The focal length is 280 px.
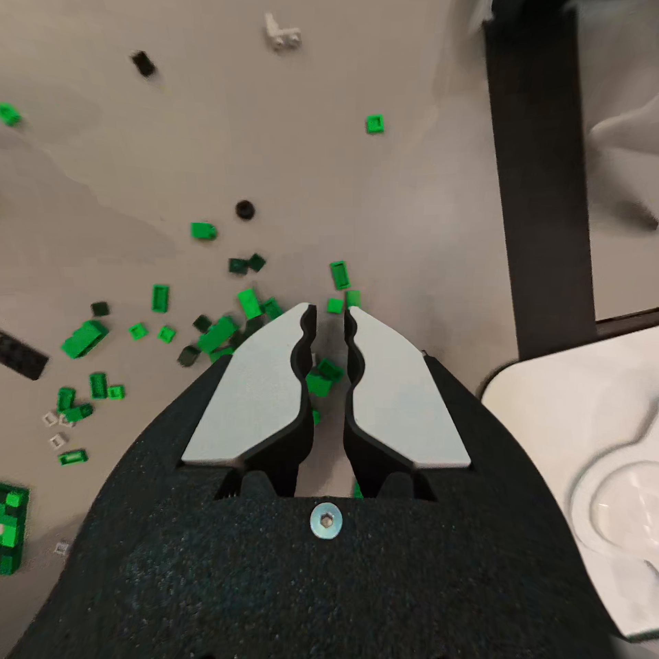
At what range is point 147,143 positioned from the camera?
0.154 metres

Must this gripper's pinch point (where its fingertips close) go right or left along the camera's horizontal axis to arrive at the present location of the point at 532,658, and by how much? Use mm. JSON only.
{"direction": "right", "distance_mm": 26}

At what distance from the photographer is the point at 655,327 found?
0.167 m

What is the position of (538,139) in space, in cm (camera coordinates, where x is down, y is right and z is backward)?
(-10.5, 11.6, -15.4)

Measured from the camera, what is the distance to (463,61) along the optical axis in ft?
0.484

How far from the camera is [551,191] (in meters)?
0.158

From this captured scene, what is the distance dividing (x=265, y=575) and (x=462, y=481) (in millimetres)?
42

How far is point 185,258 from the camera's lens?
164mm

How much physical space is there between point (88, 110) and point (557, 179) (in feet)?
0.864

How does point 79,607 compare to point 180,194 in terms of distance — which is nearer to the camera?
point 79,607

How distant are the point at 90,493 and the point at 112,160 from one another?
0.700ft

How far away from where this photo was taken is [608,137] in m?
0.144

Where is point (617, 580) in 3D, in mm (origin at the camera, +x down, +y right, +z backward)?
(177, 204, -196)

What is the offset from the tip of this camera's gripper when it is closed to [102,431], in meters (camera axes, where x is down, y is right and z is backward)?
(0.077, -0.149, -0.038)

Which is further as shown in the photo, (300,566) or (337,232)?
(337,232)

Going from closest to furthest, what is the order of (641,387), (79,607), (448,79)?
1. (79,607)
2. (448,79)
3. (641,387)

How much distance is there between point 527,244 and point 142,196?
0.739 feet

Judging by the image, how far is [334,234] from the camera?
162 millimetres

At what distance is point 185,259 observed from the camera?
0.164 metres

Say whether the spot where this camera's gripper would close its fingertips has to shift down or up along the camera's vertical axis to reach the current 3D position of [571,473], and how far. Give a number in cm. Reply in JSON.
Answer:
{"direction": "down", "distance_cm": 10.5}

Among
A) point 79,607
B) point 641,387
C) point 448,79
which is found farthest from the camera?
point 641,387

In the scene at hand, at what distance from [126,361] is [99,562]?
0.512 ft

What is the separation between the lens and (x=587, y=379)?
6.77 inches

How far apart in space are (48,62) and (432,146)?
0.211 m

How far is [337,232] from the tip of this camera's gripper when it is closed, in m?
0.051

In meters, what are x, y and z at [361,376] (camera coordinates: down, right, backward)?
(0.014, 0.010, -0.086)

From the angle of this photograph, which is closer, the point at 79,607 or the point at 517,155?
the point at 79,607
